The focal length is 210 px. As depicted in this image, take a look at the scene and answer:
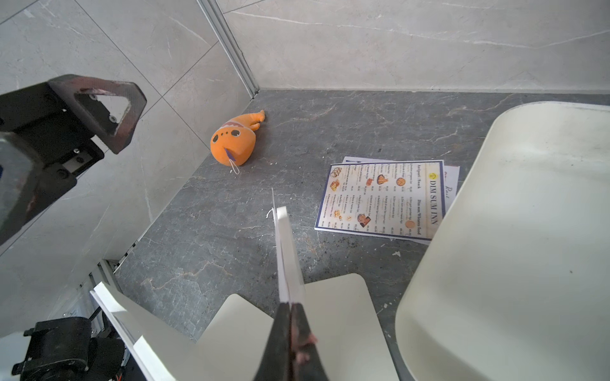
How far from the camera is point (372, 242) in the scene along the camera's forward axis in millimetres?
348

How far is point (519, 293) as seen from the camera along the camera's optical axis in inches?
9.74

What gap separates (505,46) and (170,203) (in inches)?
32.42

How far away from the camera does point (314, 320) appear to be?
0.311 meters

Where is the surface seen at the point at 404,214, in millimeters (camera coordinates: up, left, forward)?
(-36, -181, 350)

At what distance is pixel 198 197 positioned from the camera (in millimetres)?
595

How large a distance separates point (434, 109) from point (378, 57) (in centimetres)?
17.2

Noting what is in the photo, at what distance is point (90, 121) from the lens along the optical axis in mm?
189

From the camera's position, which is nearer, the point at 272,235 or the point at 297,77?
the point at 272,235

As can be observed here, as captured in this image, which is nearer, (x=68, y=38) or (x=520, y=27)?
(x=520, y=27)

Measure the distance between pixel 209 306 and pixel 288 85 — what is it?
644 mm

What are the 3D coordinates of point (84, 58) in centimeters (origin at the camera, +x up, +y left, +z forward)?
(29.0, 49.2, 50.1)

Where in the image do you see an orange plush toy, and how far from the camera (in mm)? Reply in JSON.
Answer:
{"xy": [234, 141], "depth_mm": 523}

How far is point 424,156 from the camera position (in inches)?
15.29

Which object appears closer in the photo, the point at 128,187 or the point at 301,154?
the point at 301,154

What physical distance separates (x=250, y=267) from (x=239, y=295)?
50mm

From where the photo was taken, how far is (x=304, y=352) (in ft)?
0.215

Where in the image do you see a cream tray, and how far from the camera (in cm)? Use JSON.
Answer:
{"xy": [511, 231], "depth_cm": 28.1}

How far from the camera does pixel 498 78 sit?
403mm
